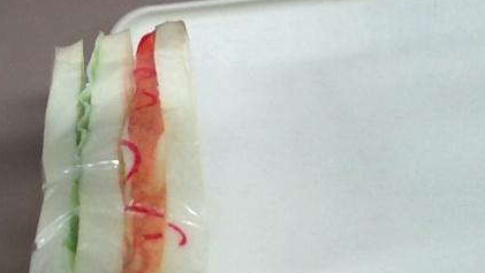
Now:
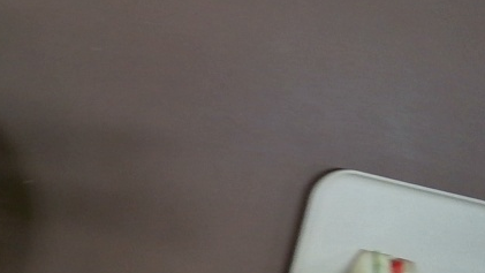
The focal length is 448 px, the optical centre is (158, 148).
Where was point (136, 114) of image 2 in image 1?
out of view
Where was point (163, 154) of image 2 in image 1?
out of view
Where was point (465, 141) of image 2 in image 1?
out of view
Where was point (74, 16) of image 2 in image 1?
out of view
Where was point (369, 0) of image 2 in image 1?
out of view
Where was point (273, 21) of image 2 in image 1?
out of view
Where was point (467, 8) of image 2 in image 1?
out of view
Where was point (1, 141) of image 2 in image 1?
out of view
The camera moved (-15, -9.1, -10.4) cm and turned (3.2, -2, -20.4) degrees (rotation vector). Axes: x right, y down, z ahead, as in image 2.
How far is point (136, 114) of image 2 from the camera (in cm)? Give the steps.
Same point in image 1: out of view, so can't triangulate
Depth ≈ 42.0 cm
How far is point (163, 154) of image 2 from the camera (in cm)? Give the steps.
Same point in image 1: out of view, so can't triangulate
Depth ≈ 42.1 cm
